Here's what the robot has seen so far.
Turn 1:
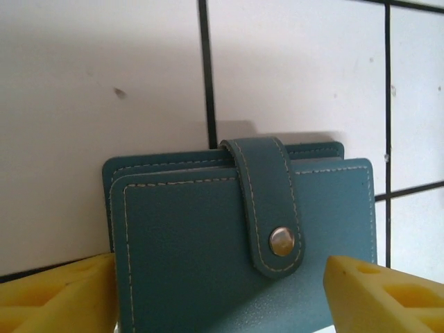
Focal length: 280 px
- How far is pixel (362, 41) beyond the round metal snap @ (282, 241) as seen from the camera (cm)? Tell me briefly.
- Estimated 5cm.
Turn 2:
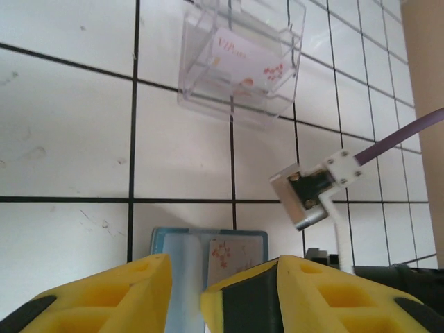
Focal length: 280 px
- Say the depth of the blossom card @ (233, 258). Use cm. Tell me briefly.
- The blossom card @ (233, 258) sits about 25cm away.
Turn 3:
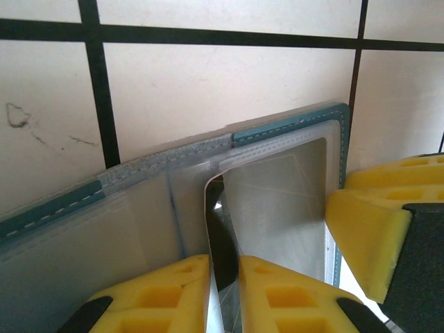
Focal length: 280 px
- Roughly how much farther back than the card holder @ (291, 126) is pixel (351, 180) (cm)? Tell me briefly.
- That's about 3cm.
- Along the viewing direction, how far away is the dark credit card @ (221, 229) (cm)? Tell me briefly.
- Its depth is about 9cm.
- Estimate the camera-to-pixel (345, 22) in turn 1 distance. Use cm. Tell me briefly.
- Its depth is about 13cm.
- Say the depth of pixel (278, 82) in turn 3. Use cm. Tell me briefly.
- About 9cm.
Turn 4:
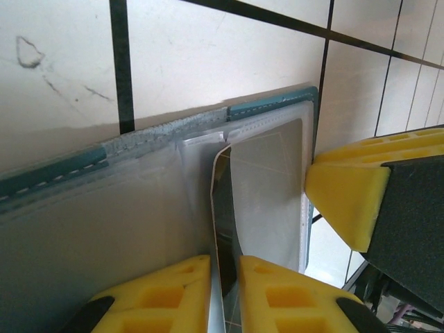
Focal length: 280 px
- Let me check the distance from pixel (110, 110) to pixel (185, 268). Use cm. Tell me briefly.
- Estimated: 5cm.
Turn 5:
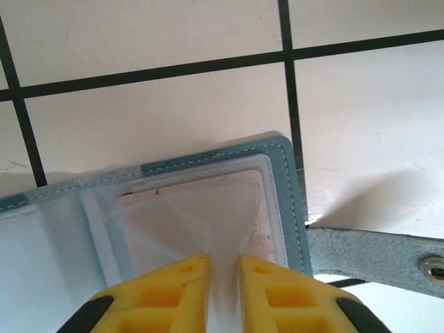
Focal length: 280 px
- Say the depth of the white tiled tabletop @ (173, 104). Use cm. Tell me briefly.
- It's about 10cm away.
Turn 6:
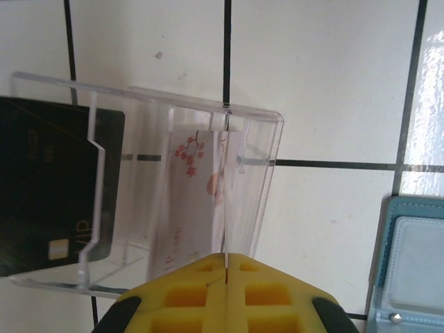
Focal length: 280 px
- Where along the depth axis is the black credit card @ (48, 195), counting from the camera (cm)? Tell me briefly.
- It's 13cm away.
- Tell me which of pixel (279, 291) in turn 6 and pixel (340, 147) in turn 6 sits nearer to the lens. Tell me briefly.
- Pixel (279, 291) in turn 6 sits closer.
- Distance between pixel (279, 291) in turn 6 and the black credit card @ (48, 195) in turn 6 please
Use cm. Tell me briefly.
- My estimate is 12cm.
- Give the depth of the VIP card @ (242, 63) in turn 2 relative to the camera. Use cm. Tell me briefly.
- The camera is 25cm from the VIP card @ (242, 63) in turn 2.
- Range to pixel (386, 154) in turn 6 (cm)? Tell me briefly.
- Roughly 15cm from the viewpoint.
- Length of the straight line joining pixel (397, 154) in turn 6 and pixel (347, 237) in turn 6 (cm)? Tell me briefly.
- About 6cm, straight-line.
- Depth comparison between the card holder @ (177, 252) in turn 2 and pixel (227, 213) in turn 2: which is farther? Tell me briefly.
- Pixel (227, 213) in turn 2 is the farther one.
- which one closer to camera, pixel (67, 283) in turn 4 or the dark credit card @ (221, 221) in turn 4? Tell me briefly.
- Closer: pixel (67, 283) in turn 4
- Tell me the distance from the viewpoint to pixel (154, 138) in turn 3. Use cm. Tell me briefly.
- It's 8cm away.
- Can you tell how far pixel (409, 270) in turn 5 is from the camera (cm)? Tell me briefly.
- Somewhere near 10cm.
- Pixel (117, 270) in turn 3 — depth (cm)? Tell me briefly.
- I'd say 8cm.
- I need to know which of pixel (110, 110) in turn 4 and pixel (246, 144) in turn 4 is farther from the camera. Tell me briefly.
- Pixel (246, 144) in turn 4 is further.
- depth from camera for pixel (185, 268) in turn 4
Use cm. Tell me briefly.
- Around 8cm.
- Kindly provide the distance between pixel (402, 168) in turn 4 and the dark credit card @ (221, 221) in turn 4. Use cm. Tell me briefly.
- About 6cm.
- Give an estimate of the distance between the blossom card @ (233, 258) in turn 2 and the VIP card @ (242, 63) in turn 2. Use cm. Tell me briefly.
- Just about 18cm.
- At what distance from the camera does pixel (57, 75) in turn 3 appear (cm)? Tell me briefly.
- It's roughly 6cm from the lens.
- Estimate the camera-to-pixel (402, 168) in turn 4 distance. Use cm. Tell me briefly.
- It's 9cm away.
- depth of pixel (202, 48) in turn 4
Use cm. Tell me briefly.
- Looks like 8cm.
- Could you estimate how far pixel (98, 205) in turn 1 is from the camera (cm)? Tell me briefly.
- Maybe 9cm.
